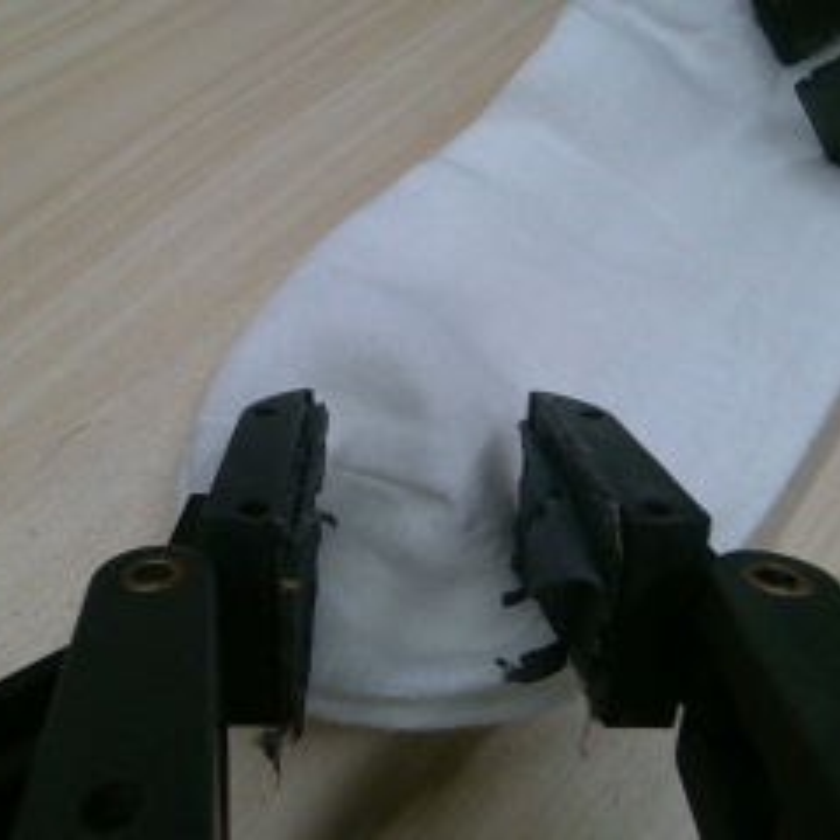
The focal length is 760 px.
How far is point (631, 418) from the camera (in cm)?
10.8
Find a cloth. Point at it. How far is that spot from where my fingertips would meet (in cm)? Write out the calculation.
Where the fingertips would meet: at (422, 470), depth ~ 11.4 cm
Cloth: at (628, 257), depth ~ 12.7 cm
Ahead = object depth - fingertip depth = 12.7 - 11.4 = 1.3 cm
Right of the fingertips ~ 3.6 cm
Down from the fingertips ~ -3.5 cm
Total distance = sqrt(ahead**2 + right**2 + down**2) = sqrt(1.3**2 + 3.6**2 + (-3.5)**2) = 5.2 cm
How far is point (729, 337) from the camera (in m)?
0.12
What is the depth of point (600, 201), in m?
0.13
